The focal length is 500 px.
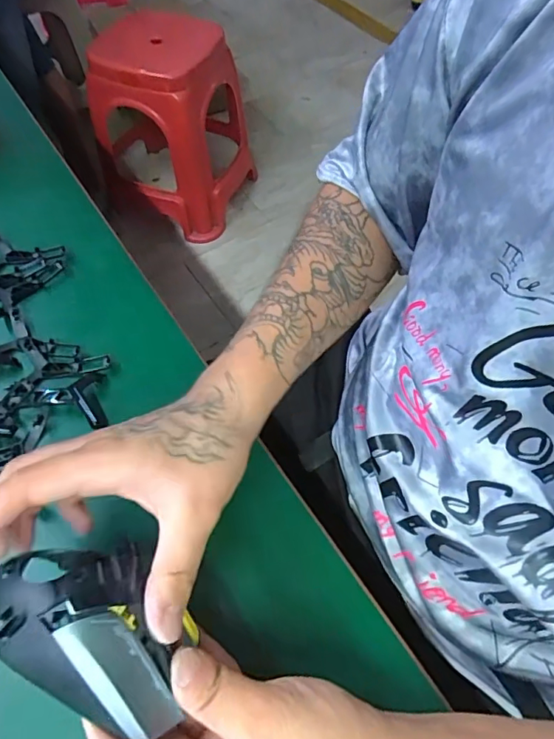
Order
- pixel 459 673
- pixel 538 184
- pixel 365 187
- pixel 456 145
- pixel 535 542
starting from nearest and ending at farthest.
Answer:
pixel 538 184 < pixel 456 145 < pixel 535 542 < pixel 365 187 < pixel 459 673

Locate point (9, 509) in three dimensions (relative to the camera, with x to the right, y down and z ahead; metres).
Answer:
(-0.133, 0.068, 0.255)

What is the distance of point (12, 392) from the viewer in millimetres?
396

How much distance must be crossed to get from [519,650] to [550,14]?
1.218 ft

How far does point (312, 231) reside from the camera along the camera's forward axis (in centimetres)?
38.8

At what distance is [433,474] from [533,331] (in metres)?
0.129

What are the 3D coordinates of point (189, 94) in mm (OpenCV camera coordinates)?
(-212, -668, 1148)

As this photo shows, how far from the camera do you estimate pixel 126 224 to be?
1.368 m

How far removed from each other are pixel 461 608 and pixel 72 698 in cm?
25.1

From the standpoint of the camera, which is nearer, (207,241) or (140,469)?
(140,469)

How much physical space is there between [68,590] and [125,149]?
1.533m

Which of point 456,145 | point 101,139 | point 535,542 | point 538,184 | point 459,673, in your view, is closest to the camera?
point 538,184

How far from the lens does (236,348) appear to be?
13.46 inches

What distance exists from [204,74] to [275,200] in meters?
0.472

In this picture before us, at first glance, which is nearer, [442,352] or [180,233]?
[442,352]

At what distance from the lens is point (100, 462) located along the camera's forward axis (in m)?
0.265

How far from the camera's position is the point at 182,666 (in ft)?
0.863

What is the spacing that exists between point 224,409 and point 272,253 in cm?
119.7

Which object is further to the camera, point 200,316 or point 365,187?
point 200,316

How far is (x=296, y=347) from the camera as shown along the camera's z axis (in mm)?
346

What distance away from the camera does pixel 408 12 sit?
205.2cm

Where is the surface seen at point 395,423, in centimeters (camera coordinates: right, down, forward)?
(8.5, 3.7, 36.2)

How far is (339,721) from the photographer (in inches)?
10.12
